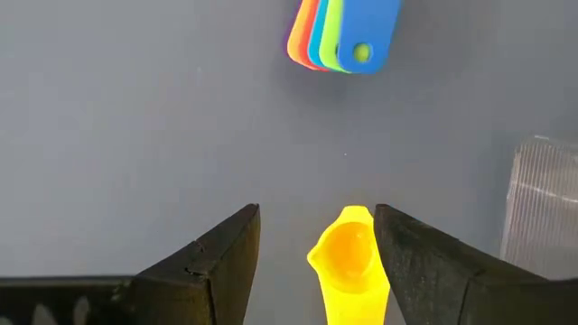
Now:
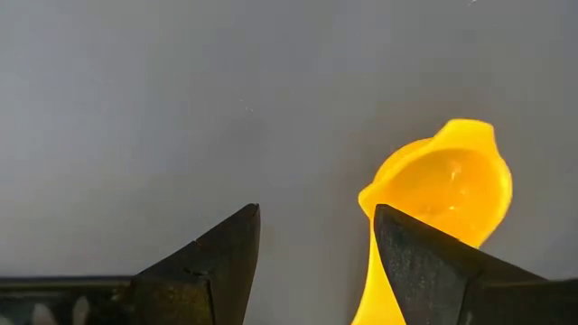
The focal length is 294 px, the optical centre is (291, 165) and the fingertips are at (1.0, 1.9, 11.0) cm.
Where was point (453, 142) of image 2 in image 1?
[350, 218]
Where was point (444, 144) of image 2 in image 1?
[346, 220]
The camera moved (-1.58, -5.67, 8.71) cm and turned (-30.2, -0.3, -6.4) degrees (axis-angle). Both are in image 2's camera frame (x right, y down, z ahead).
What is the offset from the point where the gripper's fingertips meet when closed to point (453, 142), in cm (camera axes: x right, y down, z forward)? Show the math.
Match in image 1: (350, 218)
Lens distortion: small
Corrected for the turn = (350, 218) rotated by (30.2, 0.3, 6.4) degrees = (357, 65)
Disparity in x = 357 - 453 = -96 px
Pixels from centre = 357 - 291 = 66 px
Depth = (focal length · move right - pixels from centre · move ahead) / disparity = (294 · (-1.58) - 66 · 8.71) / (-96) = (-464.52 - 574.86) / (-96) = -1039.38 / (-96) = 10.8 cm
Right of the camera = (x - centre x) · depth / focal length = (453 - 291) · 10.8 / 294 = 6.0 cm
Down from the camera = (y - centre y) · depth / focal length = (142 - 165) · 10.8 / 294 = -0.8 cm
Offset = (right, down, depth) - fingertips = (6.0, -0.8, 10.8) - (1.0, 1.9, 11.0) = (5.0, -2.7, -0.2) cm
Between the fingers? no
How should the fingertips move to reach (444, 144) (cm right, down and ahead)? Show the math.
Match in image 1: (346, 220)
Lens distortion: small
Corrected for the turn = (346, 220) rotated by (30.2, 0.3, 6.4) degrees = (352, 67)
Disparity in x = 352 - 444 = -92 px
Pixels from centre = 352 - 291 = 61 px
Depth = (focal length · move right - pixels from centre · move ahead) / disparity = (294 · (-1.58) - 61 · 8.71) / (-92) = (-464.52 - 531.31) / (-92) = -995.83 / (-92) = 10.8 cm
Right of the camera = (x - centre x) · depth / focal length = (444 - 291) · 10.8 / 294 = 5.6 cm
Down from the camera = (y - centre y) · depth / focal length = (144 - 165) · 10.8 / 294 = -0.8 cm
Offset = (right, down, depth) - fingertips = (5.6, -0.8, 10.8) - (1.0, 1.9, 11.0) = (4.6, -2.7, -0.2) cm
Between the fingers? no
